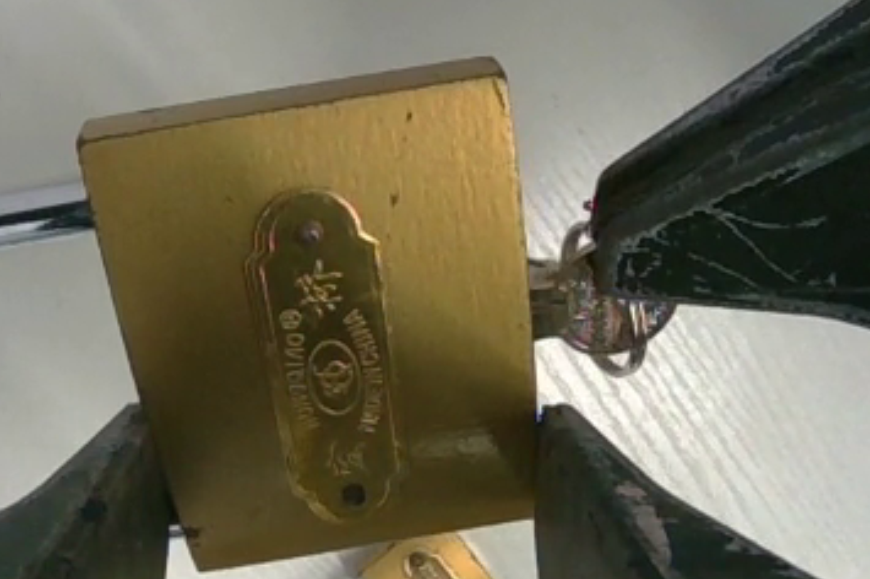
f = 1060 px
Operator: gripper aperture needed for the brass padlock at pixel 305,207?
Options: 80 mm | 129 mm | 49 mm
Robot: 49 mm
Operator: What's the depth of the brass padlock at pixel 305,207 in this frame?
Options: 229 mm | 123 mm | 66 mm | 35 mm
Robot: 123 mm
